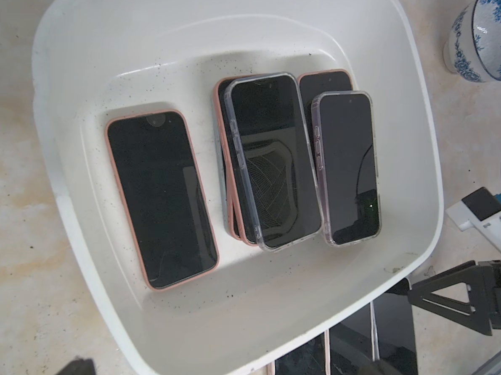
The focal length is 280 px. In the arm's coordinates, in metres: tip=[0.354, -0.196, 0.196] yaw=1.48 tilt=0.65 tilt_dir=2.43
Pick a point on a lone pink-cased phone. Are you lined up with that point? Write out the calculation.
Lone pink-cased phone: pixel (161, 198)
Going straight down, the gripper lands at: (140, 274)
Gap right in the image ≈ 0.018 m
Gap up in the image ≈ 0.064 m
Image right, in the arm's axes = (cos(yaw), sin(yaw)) = (cos(1.48), sin(1.48)) = (0.091, 0.996)
Image up, in the arm's axes = (-sin(yaw), cos(yaw)) = (-0.996, 0.091)
Move = gap right × image right + gap up × image up = 0.018 × (0.091, 0.996) + 0.064 × (-0.996, 0.091) = (-0.062, 0.024) m
Goal = tip + move = (0.354, -0.196) + (-0.062, 0.024) = (0.292, -0.172) m
Length of the move = √((-0.062)² + 0.024²) = 0.066 m
Lined up (within 0.02 m)? 0.066 ≥ 0.02, so no
